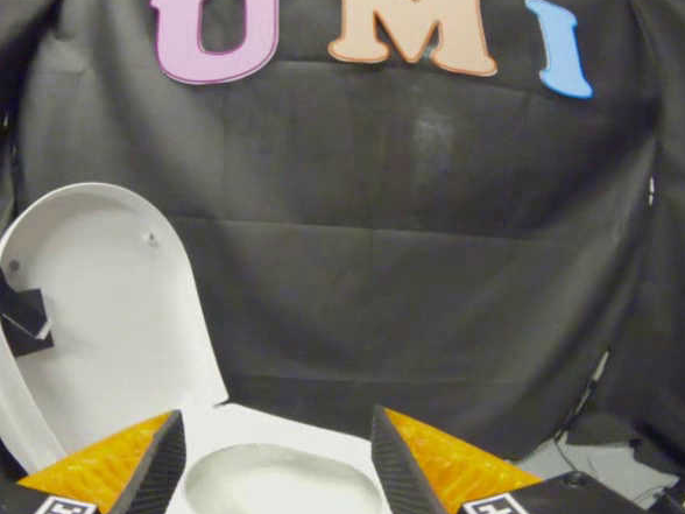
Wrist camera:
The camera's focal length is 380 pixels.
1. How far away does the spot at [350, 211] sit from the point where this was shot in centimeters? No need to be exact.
around 72 cm
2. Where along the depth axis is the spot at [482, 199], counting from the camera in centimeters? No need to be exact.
around 74 cm
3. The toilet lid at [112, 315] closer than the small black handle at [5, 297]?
no
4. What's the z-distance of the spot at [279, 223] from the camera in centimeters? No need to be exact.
around 72 cm
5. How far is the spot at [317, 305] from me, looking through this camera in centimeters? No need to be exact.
around 75 cm
